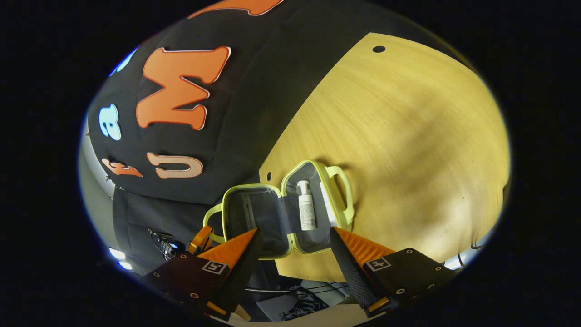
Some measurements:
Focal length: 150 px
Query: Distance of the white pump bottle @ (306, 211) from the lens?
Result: 445 mm.
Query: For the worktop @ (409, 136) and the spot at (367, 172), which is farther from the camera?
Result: The spot at (367, 172).
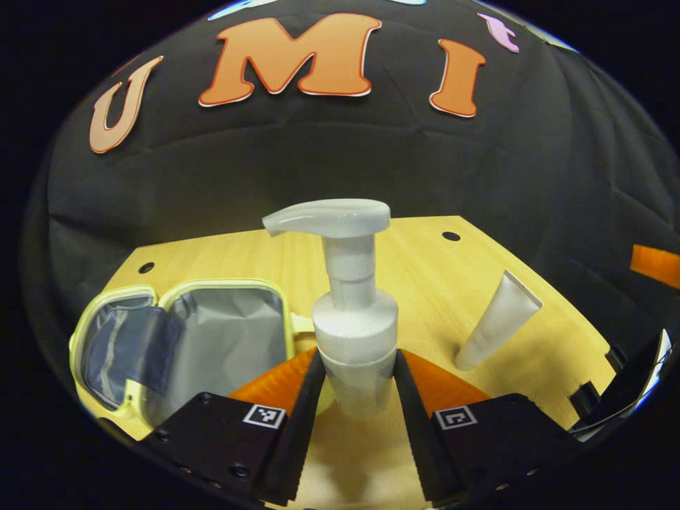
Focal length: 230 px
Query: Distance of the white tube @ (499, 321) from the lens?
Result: 186 mm.
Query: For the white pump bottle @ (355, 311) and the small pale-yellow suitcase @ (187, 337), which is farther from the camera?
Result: The small pale-yellow suitcase.
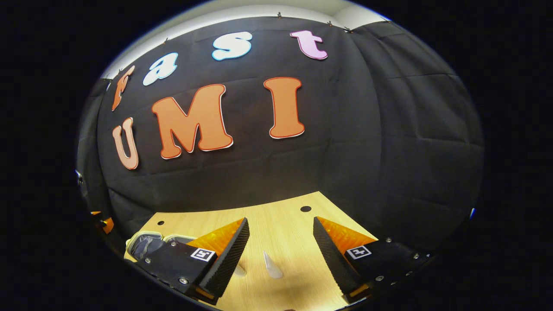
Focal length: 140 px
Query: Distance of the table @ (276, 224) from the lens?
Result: 547 mm.
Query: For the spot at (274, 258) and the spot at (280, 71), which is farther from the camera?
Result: The spot at (280, 71).
